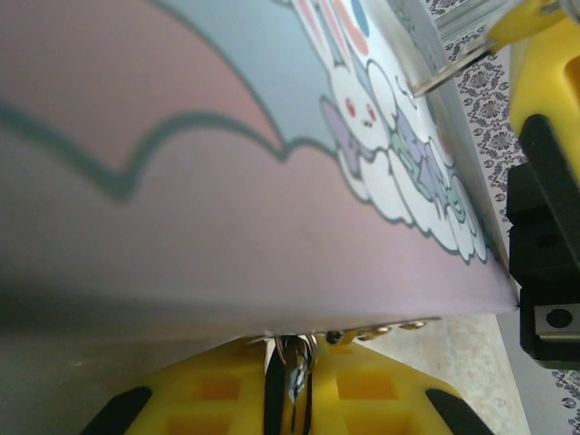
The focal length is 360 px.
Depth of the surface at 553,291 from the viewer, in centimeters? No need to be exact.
11cm
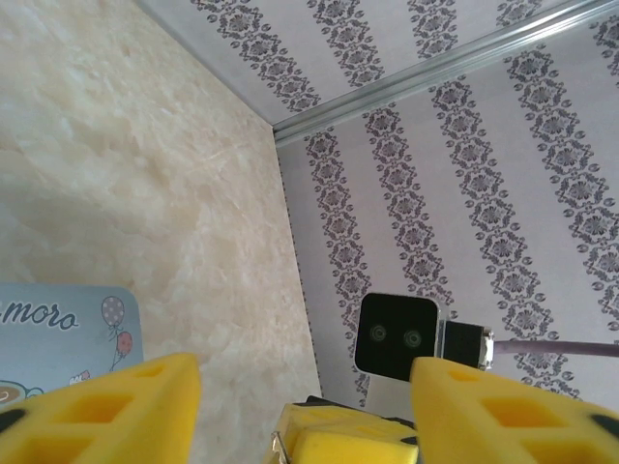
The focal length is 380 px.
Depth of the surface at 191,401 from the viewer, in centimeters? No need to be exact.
9cm
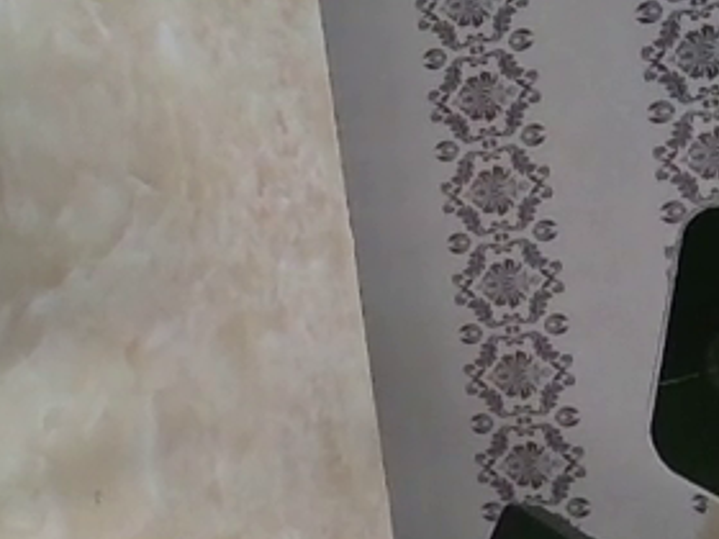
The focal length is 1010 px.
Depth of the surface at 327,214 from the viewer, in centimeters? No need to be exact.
58cm
